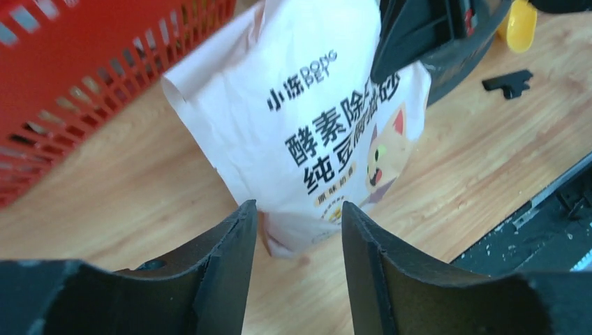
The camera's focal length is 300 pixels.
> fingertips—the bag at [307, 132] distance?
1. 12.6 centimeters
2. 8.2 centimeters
2
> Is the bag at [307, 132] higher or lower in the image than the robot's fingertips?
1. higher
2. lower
1
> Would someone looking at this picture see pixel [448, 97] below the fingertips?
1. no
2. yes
1
